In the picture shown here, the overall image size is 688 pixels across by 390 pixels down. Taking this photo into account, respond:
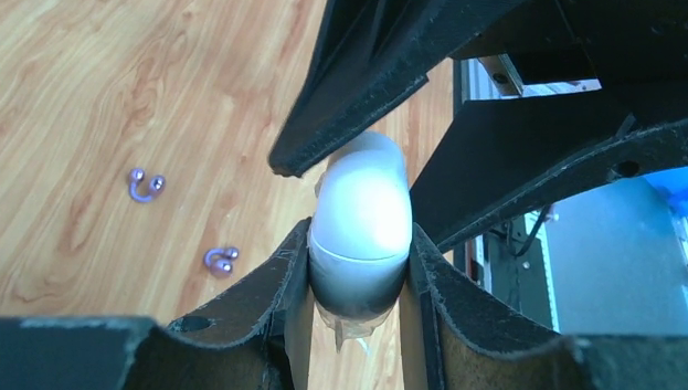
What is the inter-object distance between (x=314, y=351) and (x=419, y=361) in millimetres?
344

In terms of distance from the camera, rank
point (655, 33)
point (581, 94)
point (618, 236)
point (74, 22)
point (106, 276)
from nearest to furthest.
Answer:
point (655, 33), point (581, 94), point (106, 276), point (74, 22), point (618, 236)

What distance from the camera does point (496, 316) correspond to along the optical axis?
7.8cm

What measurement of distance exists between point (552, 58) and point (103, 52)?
0.420 m

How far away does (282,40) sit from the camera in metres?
0.575

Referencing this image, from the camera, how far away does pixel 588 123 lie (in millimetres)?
138

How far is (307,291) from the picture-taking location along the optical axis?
10.2cm

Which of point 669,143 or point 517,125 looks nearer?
point 669,143

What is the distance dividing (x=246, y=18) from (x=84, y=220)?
30.9 centimetres

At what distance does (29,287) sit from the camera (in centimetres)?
33.5

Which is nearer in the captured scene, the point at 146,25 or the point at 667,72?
the point at 667,72

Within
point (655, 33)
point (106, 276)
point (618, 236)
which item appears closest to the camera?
point (655, 33)

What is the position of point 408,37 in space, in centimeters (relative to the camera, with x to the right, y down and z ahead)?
(1.6, -3.8, 11.4)

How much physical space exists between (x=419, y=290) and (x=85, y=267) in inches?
13.18

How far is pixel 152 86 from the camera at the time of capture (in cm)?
45.5

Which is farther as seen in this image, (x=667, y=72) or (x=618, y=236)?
(x=618, y=236)

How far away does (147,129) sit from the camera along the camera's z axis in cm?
43.2

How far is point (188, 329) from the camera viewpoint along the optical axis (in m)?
0.071

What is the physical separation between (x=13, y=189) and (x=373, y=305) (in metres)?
0.353

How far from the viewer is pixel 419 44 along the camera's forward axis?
0.111 m

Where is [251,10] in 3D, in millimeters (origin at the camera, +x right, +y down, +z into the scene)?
(-112, -223, 571)

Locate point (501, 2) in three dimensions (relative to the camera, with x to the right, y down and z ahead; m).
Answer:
(0.035, -0.043, 0.104)

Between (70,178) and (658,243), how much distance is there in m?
0.902
